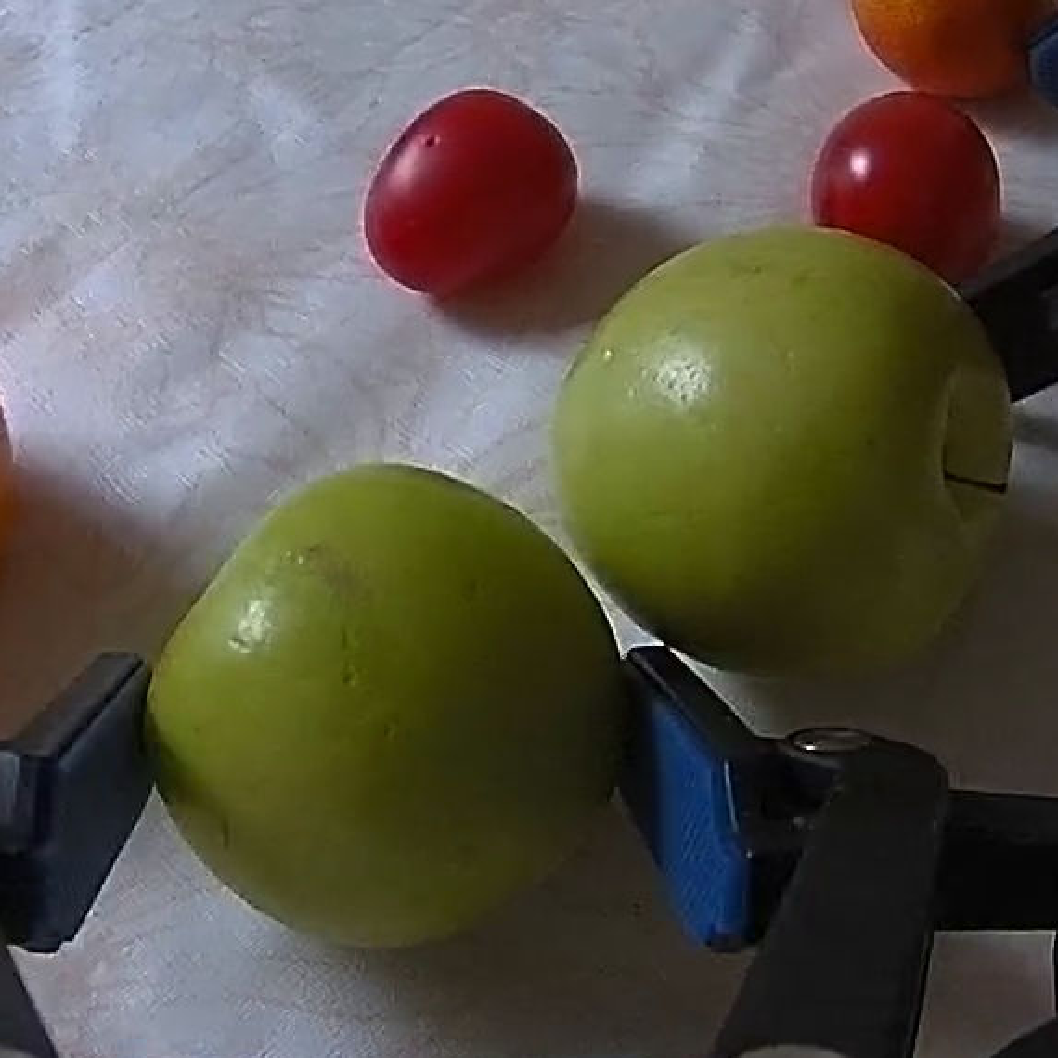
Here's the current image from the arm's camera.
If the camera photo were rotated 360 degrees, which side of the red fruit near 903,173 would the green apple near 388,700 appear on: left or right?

left

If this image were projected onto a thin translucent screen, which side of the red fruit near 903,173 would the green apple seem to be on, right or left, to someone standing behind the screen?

right

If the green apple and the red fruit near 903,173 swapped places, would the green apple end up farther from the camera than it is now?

yes

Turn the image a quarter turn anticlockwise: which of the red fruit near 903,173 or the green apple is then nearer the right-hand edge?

the green apple

